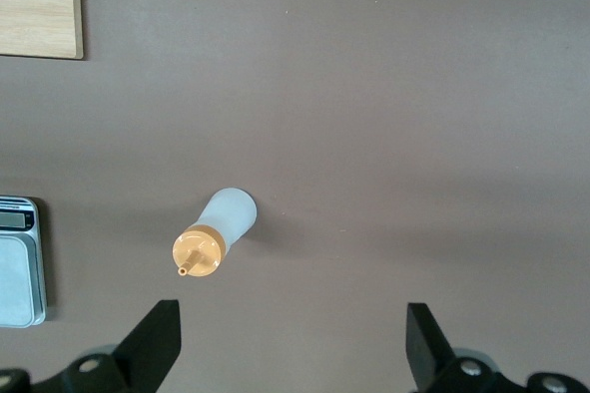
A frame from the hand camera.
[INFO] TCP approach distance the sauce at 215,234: 25.3 centimetres
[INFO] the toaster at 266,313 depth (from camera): not found
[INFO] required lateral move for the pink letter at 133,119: pink letter not found
